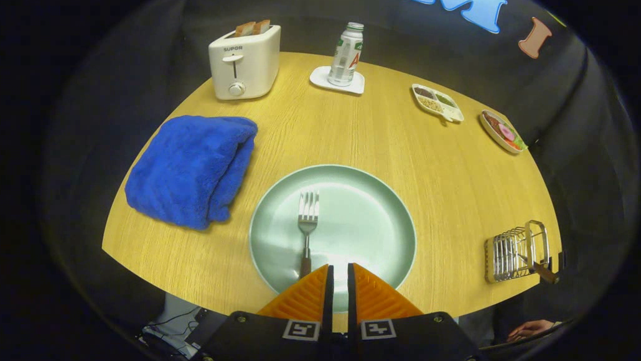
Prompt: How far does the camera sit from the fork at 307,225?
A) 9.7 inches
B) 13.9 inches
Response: A

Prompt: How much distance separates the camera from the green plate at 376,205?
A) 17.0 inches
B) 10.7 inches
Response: B

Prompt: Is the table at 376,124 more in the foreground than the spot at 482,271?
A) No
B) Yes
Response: A

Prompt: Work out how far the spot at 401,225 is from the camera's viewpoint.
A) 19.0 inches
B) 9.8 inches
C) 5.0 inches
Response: B

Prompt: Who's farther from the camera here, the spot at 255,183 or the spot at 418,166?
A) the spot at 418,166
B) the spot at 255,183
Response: A

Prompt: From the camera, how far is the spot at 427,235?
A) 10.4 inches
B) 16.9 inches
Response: A

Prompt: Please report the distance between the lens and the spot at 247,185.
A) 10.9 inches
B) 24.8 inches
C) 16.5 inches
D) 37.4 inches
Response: A

